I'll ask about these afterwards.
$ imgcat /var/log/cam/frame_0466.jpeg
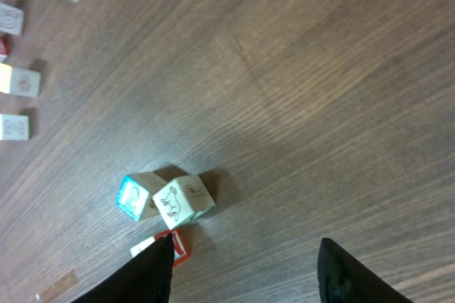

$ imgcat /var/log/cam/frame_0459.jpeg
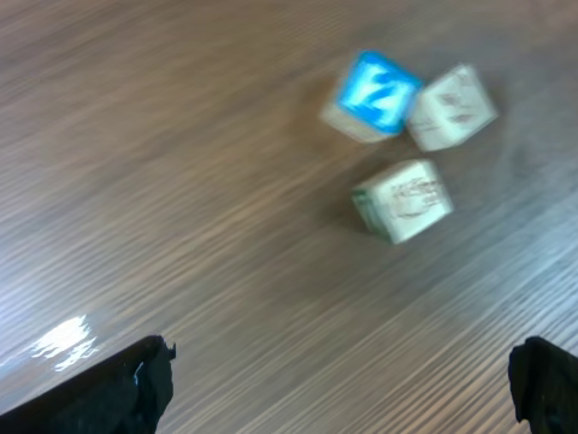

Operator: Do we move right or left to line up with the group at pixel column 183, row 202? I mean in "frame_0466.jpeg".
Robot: left
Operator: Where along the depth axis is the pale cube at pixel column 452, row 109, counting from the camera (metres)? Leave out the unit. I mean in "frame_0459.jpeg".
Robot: 0.185
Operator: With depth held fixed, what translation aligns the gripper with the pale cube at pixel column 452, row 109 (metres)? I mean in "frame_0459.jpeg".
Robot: 0.050 right, 0.037 up
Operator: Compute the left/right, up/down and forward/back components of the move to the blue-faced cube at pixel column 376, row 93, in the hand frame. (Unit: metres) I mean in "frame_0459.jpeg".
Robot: 0.013 right, 0.045 up, 0.110 forward
